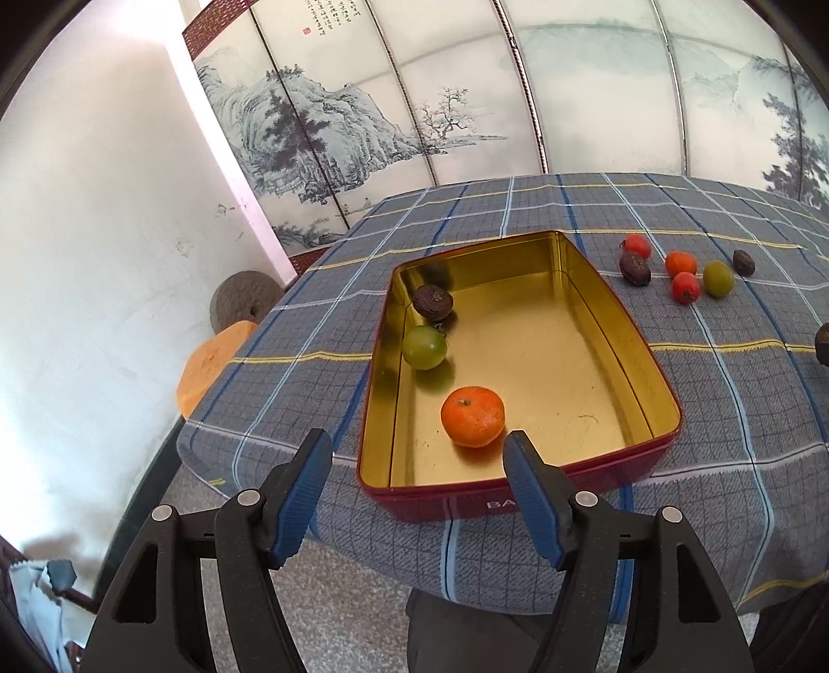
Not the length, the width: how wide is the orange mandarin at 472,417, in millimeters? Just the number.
40
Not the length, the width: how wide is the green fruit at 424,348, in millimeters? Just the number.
36
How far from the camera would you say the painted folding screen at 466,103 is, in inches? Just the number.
32.4
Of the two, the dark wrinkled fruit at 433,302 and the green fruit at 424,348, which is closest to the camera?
green fruit
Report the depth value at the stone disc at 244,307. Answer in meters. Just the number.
1.470
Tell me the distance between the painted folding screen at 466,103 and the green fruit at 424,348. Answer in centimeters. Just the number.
102.1
